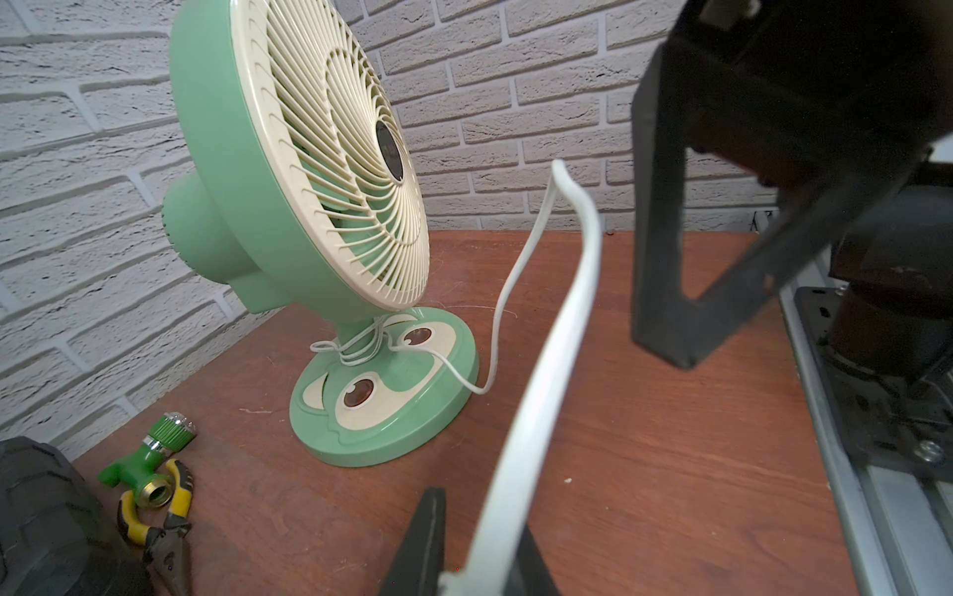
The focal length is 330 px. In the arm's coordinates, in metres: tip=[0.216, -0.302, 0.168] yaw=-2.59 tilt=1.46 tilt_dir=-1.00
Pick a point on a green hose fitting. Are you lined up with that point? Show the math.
Green hose fitting: pixel (173, 431)
Where the gripper would land if it went straight down: below the image
Offset right in the image ≈ -0.353 m
Offset up in the image ≈ 0.176 m
Image right, in the arm's axes = (cos(yaw), sin(yaw)) = (cos(-2.59), sin(-2.59)) = (-0.852, -0.524)
Image up, in the arm's axes = (-sin(yaw), cos(yaw)) = (0.524, -0.852)
Move = offset right × image right + offset up × image up = -0.353 × (-0.852, -0.524) + 0.176 × (0.524, -0.852) = (0.393, 0.035) m
New position = tip + move = (0.216, -0.302) + (0.393, 0.035) = (0.609, -0.267) m
Distance to move = √(0.393² + 0.035²) = 0.395 m
Lined up (within 0.02 m)? 0.395 ≥ 0.02, so no
